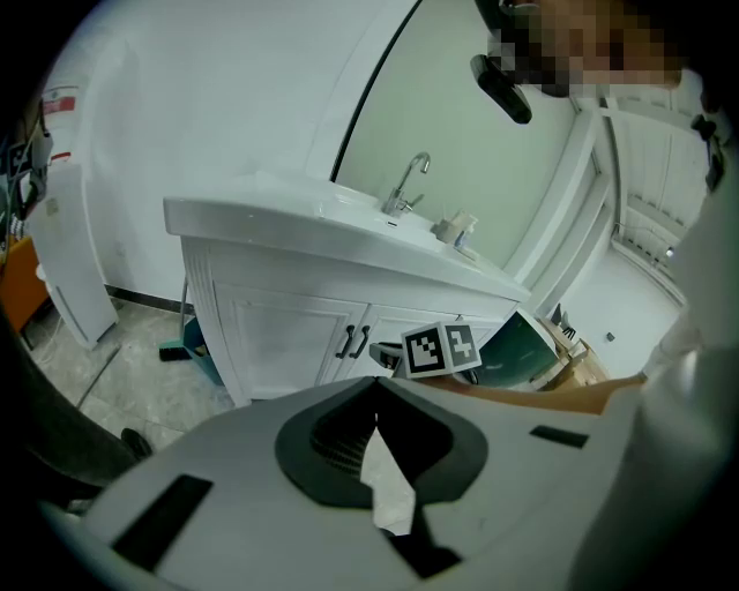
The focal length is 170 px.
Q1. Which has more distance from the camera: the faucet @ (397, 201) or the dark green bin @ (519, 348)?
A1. The dark green bin is the farther one.

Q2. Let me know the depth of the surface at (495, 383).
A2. Roughly 103.4cm.

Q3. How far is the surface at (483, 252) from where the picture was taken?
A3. I'd estimate 120.9cm.

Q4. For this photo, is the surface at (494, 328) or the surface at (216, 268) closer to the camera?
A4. The surface at (216, 268) is nearer the lens.

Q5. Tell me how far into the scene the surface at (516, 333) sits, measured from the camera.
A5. 76.1cm or so.

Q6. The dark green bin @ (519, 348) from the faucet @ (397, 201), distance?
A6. About 100.1cm apart.

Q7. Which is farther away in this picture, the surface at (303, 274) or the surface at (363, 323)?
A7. Farther: the surface at (363, 323)

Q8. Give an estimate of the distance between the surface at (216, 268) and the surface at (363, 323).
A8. That's roughly 30.1cm.

